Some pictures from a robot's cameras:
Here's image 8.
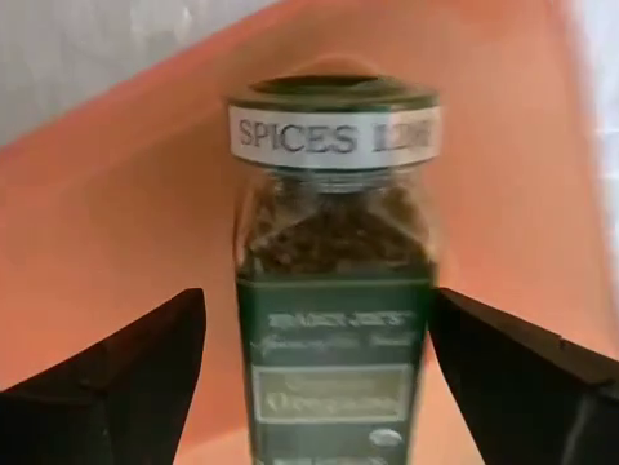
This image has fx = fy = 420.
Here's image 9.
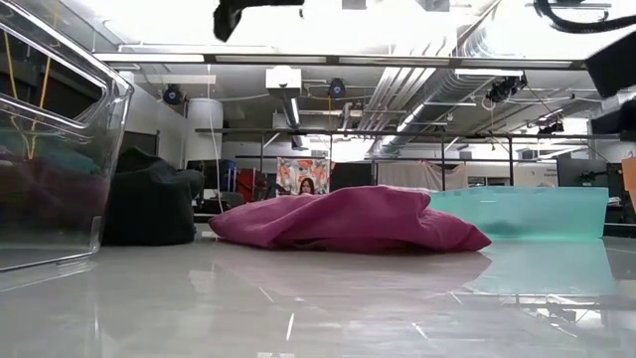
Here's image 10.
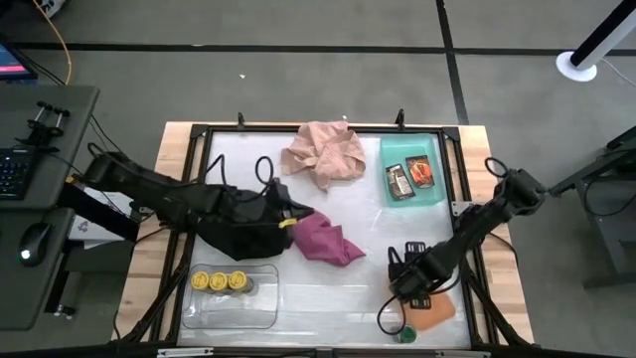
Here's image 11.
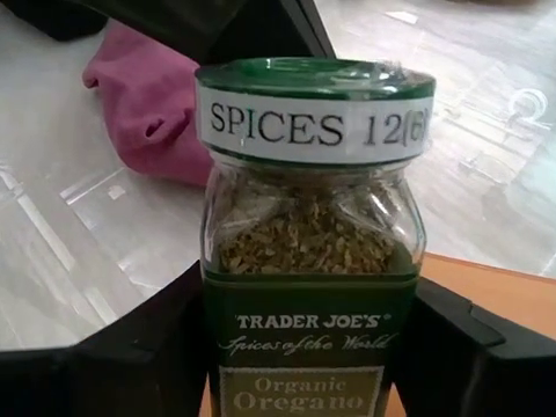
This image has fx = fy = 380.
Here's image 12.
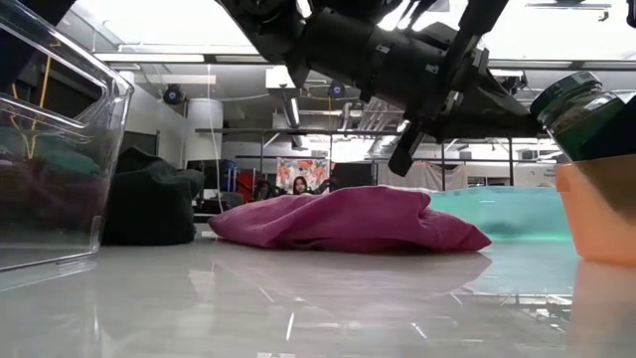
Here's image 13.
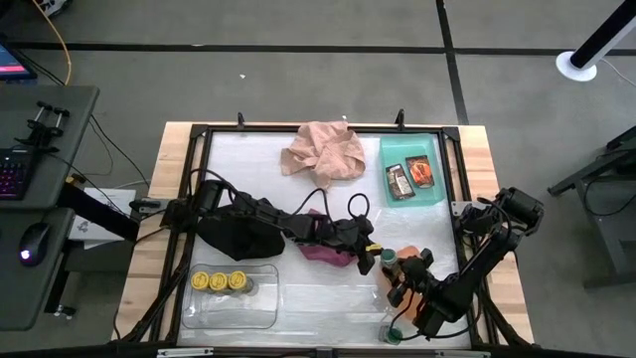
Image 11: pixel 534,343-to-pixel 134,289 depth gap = 12 cm.
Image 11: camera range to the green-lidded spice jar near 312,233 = 7 cm.
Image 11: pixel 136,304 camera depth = 18 cm.
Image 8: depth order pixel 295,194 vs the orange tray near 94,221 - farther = The orange tray near 94,221.
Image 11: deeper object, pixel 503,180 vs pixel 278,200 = Pixel 503,180.
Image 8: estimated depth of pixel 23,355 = 15 cm.
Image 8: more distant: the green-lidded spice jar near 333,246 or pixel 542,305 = Pixel 542,305.
